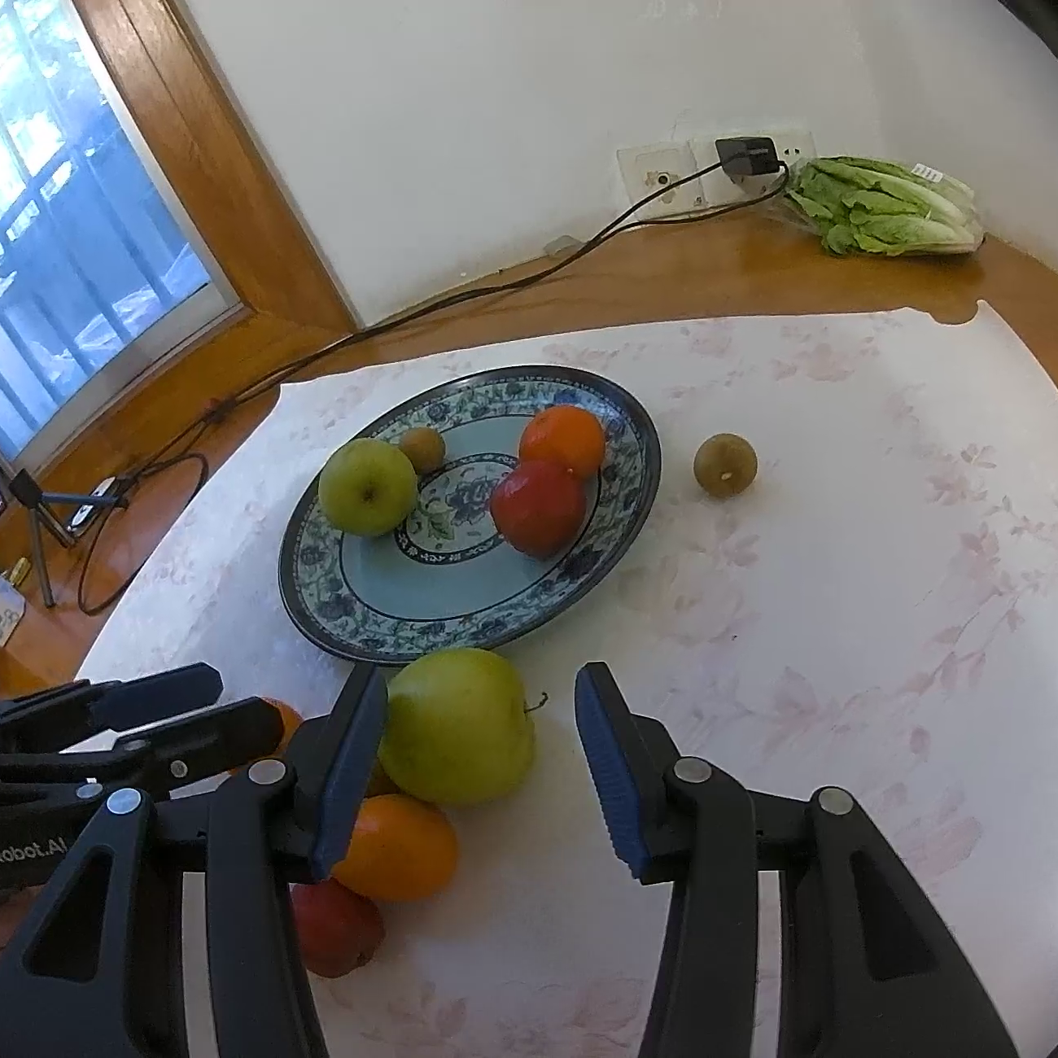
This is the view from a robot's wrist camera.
Which horizontal direction in the camera image points from the smooth orange citrus fruit located at column 403, row 854 toward the small brown fruit located at column 724, row 461: right or left?
Right
Measuring in pixels up from the bottom edge of the photo, is the smooth orange citrus fruit located at column 403, row 854 at a lesser height than the red fruit located at column 539, row 504?
Yes
Using a camera frame where z increases straight out from the lens, is the z value of the smooth orange citrus fruit located at column 403, row 854 larger than that of the red fruit located at column 539, row 504?
No
Which way should the camera turn, right or left, for the small brown fruit located at column 724, row 461 to leave the frame before whatever is at the centre of the current view does?
Left
Turn the image a quarter turn counterclockwise. Which of the green apple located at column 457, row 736 or the red fruit located at column 539, row 504 would then be further left?
The red fruit
Would the red fruit located at column 539, row 504 need a longer hook than the smooth orange citrus fruit located at column 403, row 854 to pull it in to the camera?
Yes
